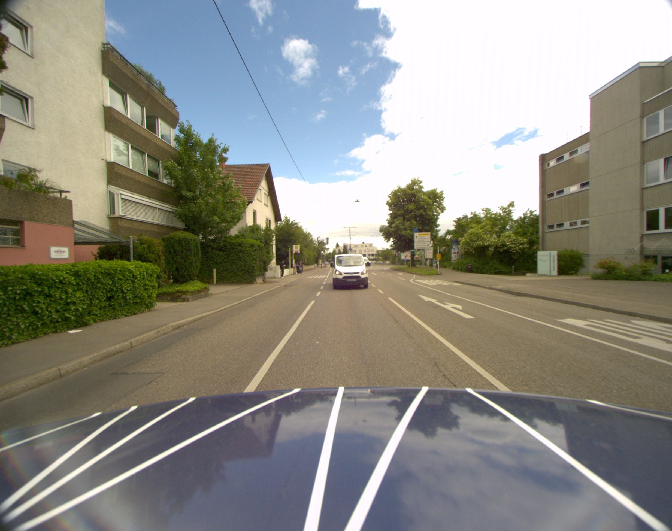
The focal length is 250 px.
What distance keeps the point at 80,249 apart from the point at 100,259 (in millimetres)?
1463

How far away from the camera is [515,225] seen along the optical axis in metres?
27.8

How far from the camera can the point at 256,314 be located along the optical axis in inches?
334

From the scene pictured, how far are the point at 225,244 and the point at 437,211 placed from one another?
31631mm

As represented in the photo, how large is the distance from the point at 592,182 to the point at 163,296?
31141 millimetres

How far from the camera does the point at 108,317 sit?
22.0 ft

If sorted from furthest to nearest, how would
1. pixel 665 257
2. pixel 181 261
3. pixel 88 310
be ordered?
pixel 665 257 > pixel 181 261 > pixel 88 310

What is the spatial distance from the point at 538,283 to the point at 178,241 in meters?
21.1

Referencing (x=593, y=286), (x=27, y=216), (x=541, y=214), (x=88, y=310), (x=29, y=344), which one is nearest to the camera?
(x=29, y=344)

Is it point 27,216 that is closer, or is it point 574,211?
point 27,216

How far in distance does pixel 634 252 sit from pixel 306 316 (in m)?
24.5

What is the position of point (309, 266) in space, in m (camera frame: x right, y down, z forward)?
(-4.64, 0.08, 44.68)

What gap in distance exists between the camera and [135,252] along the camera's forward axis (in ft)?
35.4

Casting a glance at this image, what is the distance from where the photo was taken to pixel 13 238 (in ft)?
23.8

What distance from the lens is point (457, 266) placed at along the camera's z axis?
2930 centimetres

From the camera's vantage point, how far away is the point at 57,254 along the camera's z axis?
8191 mm

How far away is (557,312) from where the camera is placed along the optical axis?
28.1 feet

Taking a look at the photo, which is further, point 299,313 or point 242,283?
point 242,283

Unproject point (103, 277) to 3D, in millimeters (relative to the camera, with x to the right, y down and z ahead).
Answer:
(-5984, 309, 6560)

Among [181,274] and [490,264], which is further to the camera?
[490,264]

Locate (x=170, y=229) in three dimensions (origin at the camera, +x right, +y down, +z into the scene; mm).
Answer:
(-10710, -2353, 16370)

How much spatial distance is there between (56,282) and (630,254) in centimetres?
2991

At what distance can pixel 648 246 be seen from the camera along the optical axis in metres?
16.6
